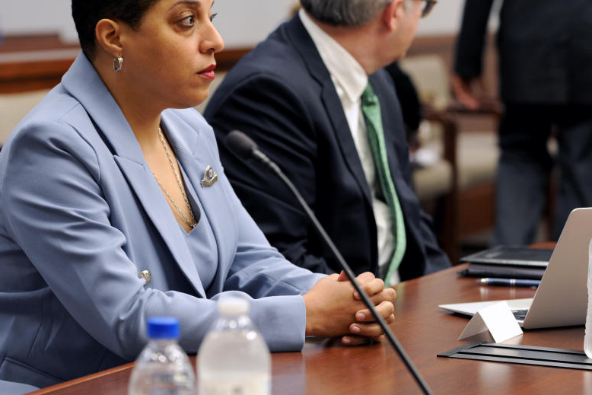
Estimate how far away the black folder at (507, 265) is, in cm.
391.5
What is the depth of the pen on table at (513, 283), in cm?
388.1
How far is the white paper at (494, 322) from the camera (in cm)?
359.8
